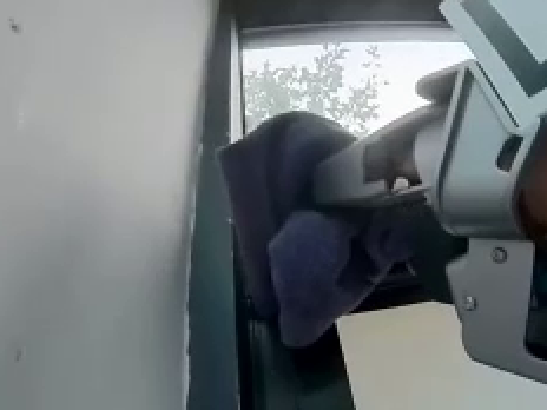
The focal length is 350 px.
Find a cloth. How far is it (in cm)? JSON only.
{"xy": [307, 262], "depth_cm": 18.2}
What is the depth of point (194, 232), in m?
0.278
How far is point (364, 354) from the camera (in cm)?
30.5
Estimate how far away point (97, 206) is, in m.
0.133
